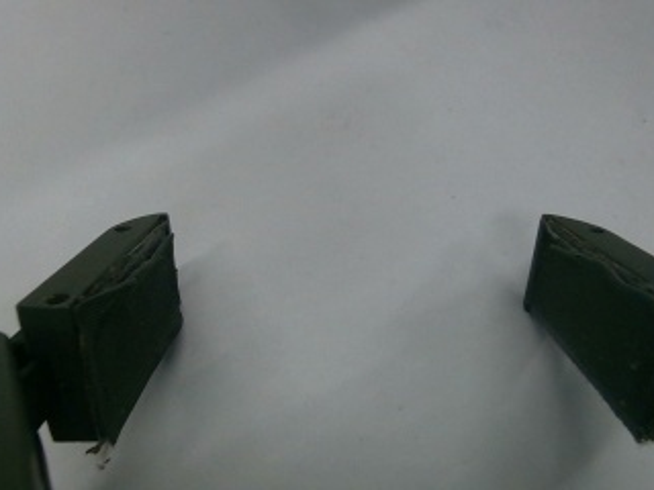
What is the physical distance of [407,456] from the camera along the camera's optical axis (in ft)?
0.290

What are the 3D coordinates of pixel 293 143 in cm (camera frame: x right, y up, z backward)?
(-0.9, 2.8, -12.2)

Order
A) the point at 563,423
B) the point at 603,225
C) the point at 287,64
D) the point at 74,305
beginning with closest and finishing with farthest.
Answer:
the point at 74,305
the point at 563,423
the point at 603,225
the point at 287,64

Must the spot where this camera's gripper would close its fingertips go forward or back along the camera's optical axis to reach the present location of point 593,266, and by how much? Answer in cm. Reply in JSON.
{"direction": "back", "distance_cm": 3.8}

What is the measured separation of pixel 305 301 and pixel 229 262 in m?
0.021

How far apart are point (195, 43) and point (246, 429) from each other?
0.114 metres

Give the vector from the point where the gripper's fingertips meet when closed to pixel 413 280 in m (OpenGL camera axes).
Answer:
(0.011, -0.006, 0.007)

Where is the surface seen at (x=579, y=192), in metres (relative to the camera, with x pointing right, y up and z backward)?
(0.066, 0.014, -0.116)

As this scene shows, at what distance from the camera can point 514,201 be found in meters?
0.115

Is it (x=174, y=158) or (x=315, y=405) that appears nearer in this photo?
(x=315, y=405)

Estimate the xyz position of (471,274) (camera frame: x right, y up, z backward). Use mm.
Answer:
(34, -7, -106)

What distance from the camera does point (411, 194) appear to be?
0.115 metres

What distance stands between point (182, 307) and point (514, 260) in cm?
7.9

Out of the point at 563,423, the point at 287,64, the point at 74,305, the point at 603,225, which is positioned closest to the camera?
the point at 74,305

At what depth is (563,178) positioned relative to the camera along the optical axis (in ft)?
0.388

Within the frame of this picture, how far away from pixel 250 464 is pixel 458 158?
9.0 cm

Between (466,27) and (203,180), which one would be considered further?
(466,27)

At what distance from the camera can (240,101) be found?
12.8cm

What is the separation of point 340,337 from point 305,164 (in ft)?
0.156

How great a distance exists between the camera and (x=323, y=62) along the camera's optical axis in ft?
0.444

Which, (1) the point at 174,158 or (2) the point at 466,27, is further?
(2) the point at 466,27

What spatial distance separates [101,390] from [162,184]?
0.213 feet

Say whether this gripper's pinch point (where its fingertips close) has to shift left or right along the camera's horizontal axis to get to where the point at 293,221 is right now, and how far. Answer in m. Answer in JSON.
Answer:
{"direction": "left", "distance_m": 0.018}

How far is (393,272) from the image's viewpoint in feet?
0.347

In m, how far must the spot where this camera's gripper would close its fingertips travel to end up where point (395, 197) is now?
0.017

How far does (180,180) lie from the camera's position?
116 mm

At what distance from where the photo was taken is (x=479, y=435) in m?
0.090
